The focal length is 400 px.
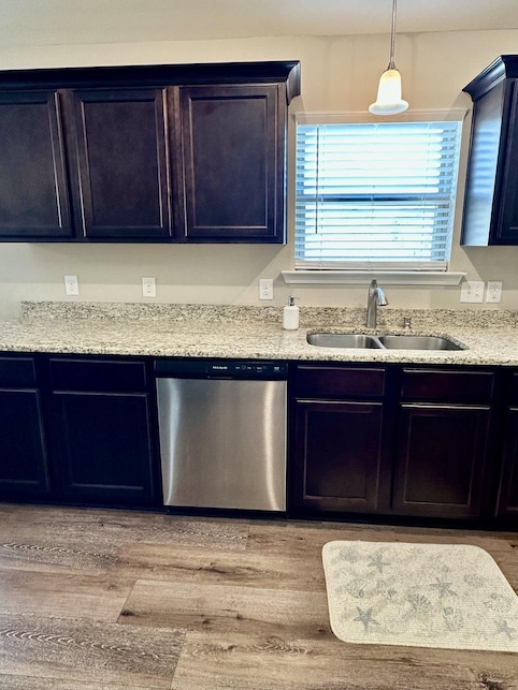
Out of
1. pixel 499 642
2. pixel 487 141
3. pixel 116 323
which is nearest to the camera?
pixel 499 642

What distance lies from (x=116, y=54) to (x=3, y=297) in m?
1.77

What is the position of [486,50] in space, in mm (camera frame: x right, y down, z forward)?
(1306, -1694, 2098)

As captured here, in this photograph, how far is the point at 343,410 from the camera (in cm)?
204

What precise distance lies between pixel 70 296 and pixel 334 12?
2.37m

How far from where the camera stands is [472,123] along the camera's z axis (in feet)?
7.15

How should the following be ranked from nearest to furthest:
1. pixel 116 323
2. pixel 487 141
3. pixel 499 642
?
pixel 499 642, pixel 487 141, pixel 116 323

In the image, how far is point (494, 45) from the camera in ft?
6.85

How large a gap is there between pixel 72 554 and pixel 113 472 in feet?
1.33

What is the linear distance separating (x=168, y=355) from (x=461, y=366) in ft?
4.80

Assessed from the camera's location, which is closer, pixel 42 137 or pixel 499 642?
pixel 499 642

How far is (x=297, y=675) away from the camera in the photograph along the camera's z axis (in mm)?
1476

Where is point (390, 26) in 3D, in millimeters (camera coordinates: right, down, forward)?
(744, -1807, 2072)

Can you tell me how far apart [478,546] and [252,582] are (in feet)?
3.77

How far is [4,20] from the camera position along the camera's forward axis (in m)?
2.21

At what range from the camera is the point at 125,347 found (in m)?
2.08

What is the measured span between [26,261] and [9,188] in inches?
22.9

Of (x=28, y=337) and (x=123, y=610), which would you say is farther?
(x=28, y=337)

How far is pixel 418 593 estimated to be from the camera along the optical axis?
5.77 ft

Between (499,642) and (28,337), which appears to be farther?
(28,337)

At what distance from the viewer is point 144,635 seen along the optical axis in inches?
64.7

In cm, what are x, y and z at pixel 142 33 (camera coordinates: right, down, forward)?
(-69, -185, 222)

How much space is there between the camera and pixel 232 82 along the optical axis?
194 cm
